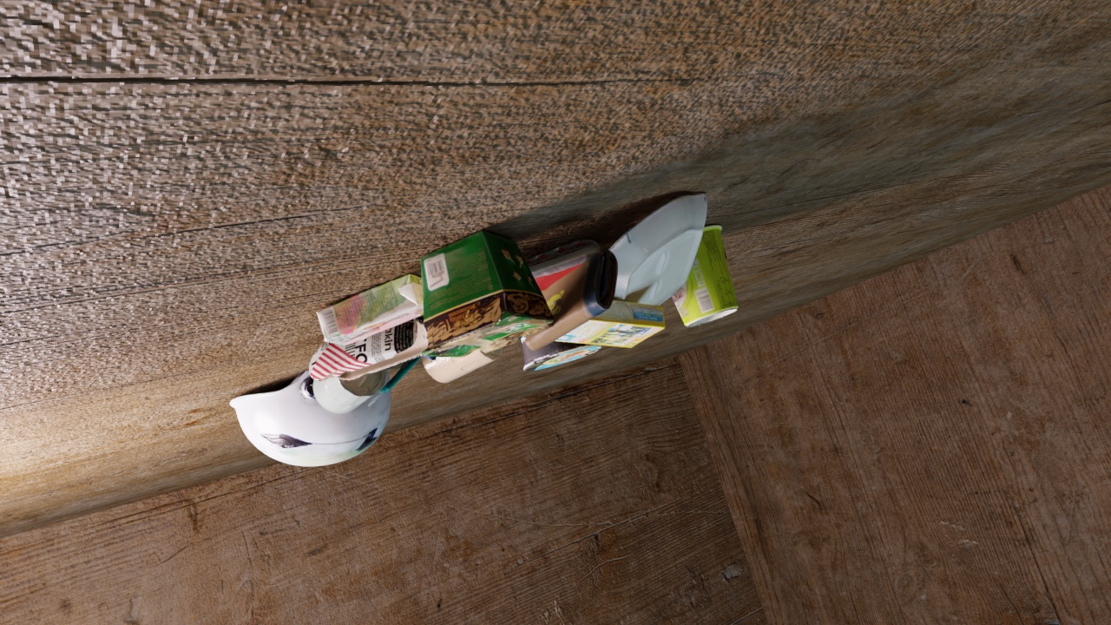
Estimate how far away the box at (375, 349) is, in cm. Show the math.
Edges: (308, 369), (427, 338)
Real size ≈ 16.6 cm
Size in pixels = sqrt((427 - 308)^2 + (369 - 338)^2) = 123 px
Focal length ≈ 800 px
Depth = focal length * real size / size in pixels = 800 * 16.6 / 123 = 108.0 cm
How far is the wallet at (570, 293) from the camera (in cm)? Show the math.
Edges: (523, 343), (617, 276)
Real size ≈ 12.7 cm
Size in pixels = sqrt((617 - 523)^2 + (343 - 276)^2) = 115 px
Depth = focal length * real size / size in pixels = 800 * 12.7 / 115 = 88.3 cm
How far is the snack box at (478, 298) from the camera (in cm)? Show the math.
Edges: (423, 321), (542, 293)
Real size ≈ 12.8 cm
Size in pixels = sqrt((542 - 423)^2 + (321 - 293)^2) = 122 px
Depth = focal length * real size / size in pixels = 800 * 12.8 / 122 = 83.9 cm
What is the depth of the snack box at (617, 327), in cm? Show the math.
Edges: (557, 340), (663, 309)
Real size ≈ 13.7 cm
Size in pixels = sqrt((663 - 557)^2 + (340 - 309)^2) = 110 px
Depth = focal length * real size / size in pixels = 800 * 13.7 / 110 = 99.6 cm
